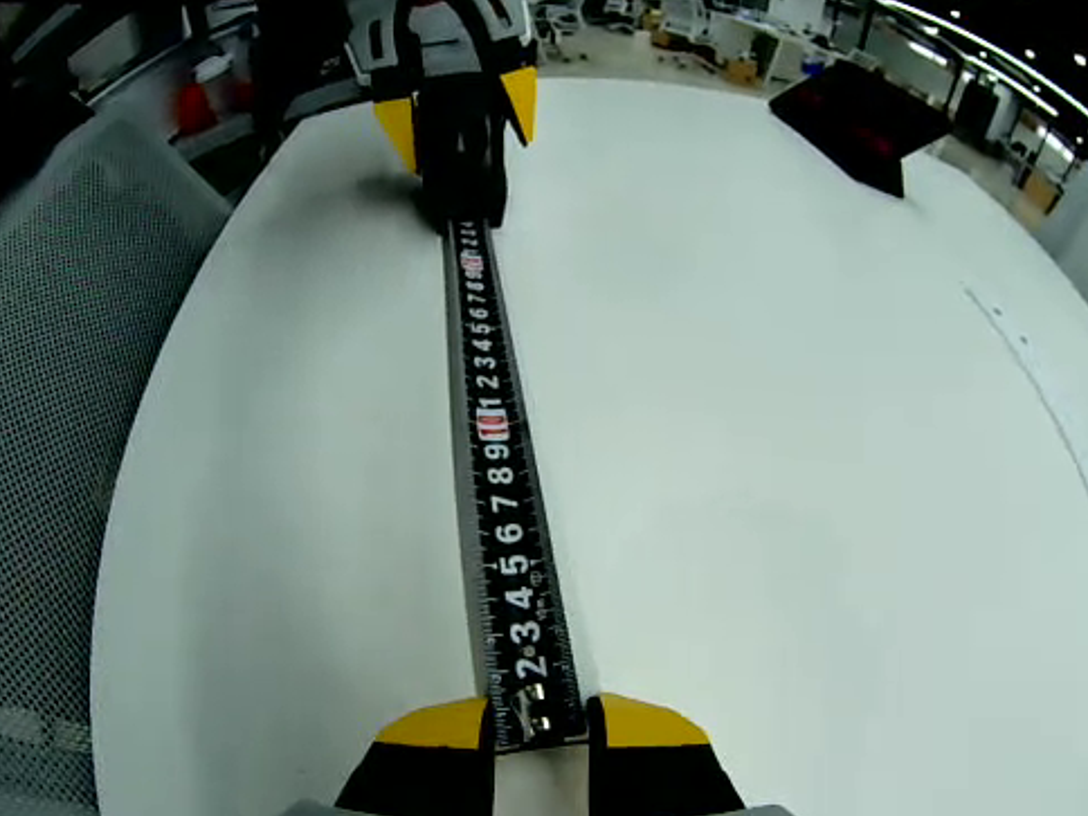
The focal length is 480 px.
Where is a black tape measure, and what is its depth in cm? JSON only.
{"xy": [515, 596], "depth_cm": 13.4}
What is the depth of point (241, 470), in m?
0.158
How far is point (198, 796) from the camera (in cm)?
9.7
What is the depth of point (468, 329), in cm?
19.3
